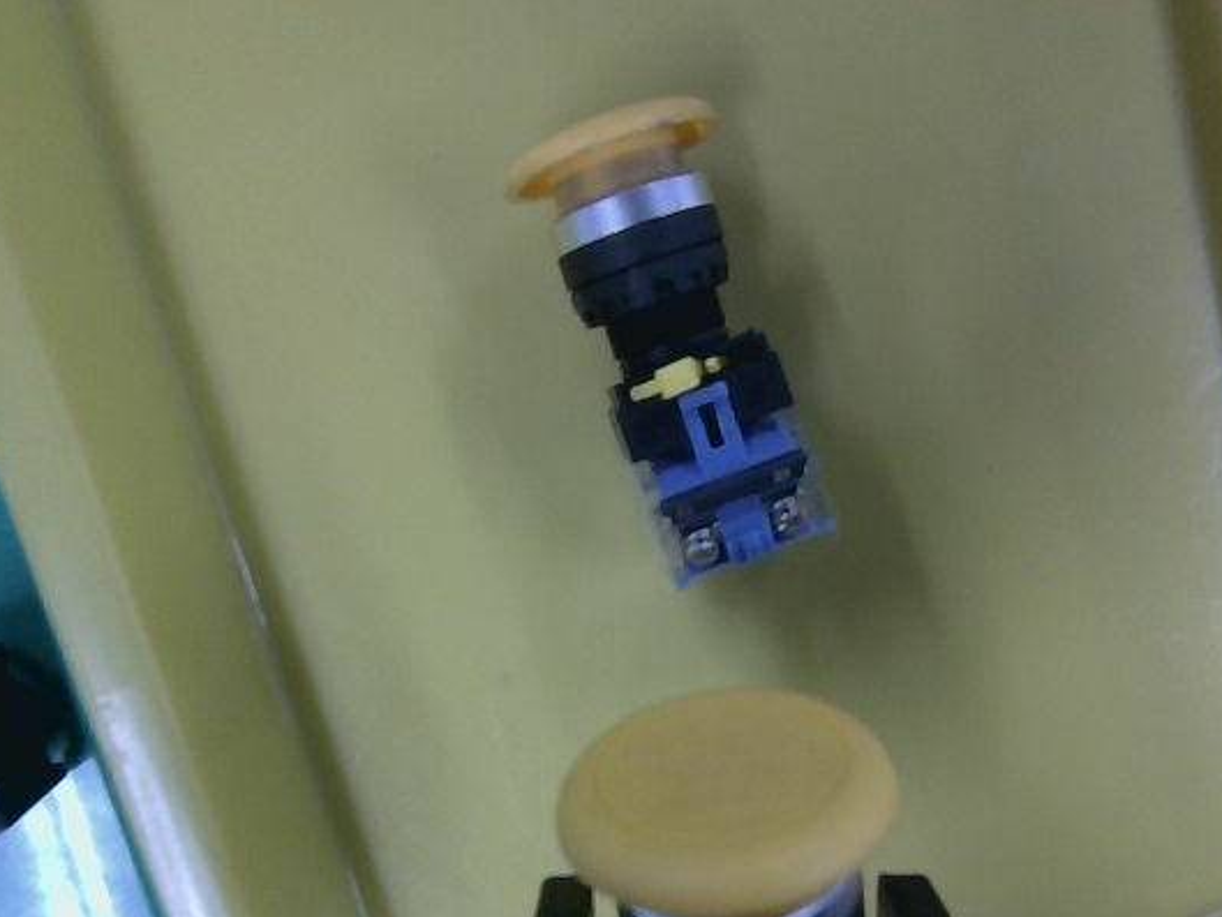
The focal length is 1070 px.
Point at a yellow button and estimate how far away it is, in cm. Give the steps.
Location: (721, 807)
Endpoints: (560, 808), (895, 808)
Size in the image = 895 - 560 = 335 px
Physical size ~ 4.3 cm
Depth = focal length * physical size / size in the image = 1070 * 4.3 / 335 = 13.7 cm
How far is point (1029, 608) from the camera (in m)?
0.23
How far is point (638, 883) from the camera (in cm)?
12.7
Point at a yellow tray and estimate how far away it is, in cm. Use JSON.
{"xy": [1059, 250], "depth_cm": 21.7}
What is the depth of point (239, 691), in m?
0.20
